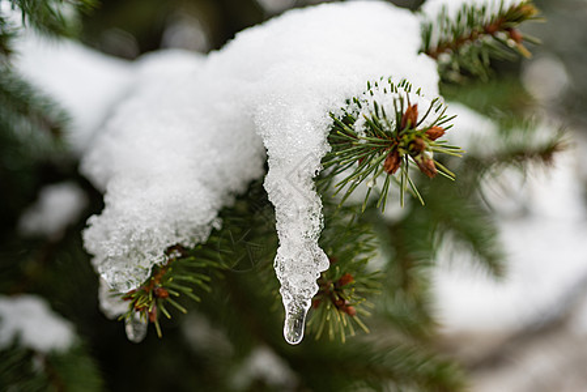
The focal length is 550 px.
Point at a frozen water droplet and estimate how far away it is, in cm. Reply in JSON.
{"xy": [294, 320], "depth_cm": 23.1}
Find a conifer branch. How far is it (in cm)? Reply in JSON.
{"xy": [386, 141], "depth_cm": 20.6}
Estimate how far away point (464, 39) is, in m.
0.274
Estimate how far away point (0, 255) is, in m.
0.337
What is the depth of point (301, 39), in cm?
25.4
